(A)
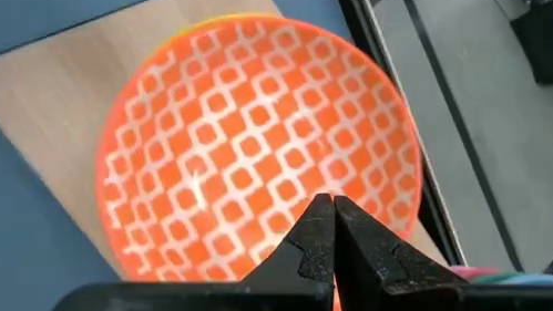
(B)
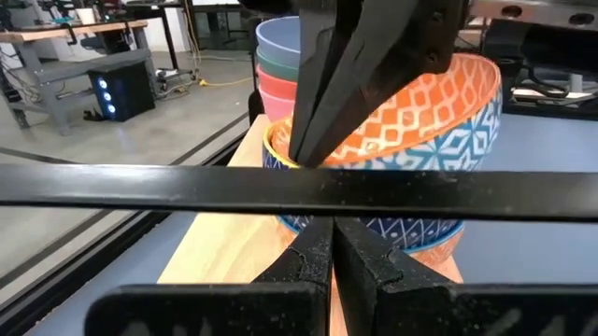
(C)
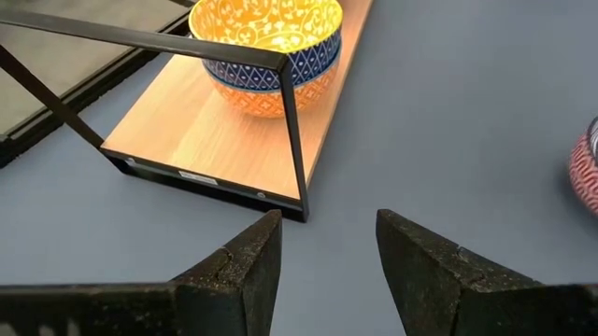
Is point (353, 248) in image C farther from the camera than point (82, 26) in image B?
Nope
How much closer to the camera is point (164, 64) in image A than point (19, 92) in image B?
232.7 centimetres
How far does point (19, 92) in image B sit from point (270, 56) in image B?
~323.2 centimetres
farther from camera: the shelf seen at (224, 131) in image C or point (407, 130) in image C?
Point (407, 130) in image C
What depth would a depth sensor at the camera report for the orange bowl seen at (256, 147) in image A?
~16.0 centimetres
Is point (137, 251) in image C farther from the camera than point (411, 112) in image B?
Yep
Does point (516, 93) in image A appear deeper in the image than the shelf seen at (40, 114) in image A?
Yep
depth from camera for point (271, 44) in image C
~27.8 centimetres
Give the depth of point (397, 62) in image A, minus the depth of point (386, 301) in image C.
139.3 centimetres
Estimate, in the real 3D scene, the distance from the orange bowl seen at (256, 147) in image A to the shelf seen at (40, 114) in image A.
~12.0 centimetres
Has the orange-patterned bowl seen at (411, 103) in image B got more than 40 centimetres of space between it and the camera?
Nope
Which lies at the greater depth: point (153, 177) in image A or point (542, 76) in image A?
Point (542, 76) in image A
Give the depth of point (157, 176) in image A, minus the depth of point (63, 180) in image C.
-17.5 centimetres
